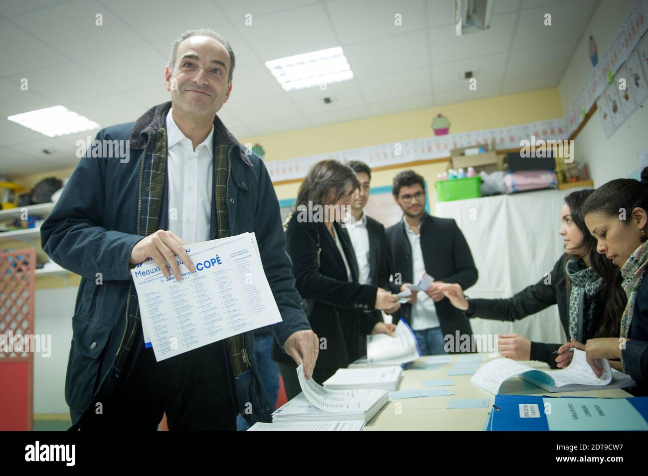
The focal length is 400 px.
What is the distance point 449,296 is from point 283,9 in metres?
1.60

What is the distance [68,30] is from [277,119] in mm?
1857

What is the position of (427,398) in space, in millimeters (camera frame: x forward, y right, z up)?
(885, 228, -352)

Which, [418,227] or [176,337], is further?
[418,227]

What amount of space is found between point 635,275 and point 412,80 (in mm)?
2316

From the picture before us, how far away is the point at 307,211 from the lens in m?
1.48

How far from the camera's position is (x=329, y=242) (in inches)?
58.1

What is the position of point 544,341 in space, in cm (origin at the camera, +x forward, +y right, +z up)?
(265, 145, -68)

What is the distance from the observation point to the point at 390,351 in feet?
4.43

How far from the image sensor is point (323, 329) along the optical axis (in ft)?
4.61

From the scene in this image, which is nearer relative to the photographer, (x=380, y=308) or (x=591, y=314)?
(x=591, y=314)

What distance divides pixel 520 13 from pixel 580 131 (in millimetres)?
814

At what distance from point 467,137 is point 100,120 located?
2630 millimetres

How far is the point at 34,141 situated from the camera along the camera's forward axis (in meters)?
1.67

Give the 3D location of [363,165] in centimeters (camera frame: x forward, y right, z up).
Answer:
(222, 22, 40)

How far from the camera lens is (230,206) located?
2.97 feet

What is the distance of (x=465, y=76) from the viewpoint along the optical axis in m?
2.66

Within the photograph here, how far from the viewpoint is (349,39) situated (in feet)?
7.62

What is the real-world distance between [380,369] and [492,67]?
215 cm

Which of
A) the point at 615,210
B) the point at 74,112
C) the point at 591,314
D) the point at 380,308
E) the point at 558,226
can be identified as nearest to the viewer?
the point at 615,210

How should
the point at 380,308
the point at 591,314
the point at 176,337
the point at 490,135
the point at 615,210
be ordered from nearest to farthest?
the point at 176,337 → the point at 615,210 → the point at 591,314 → the point at 380,308 → the point at 490,135

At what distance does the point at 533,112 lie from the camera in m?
2.97
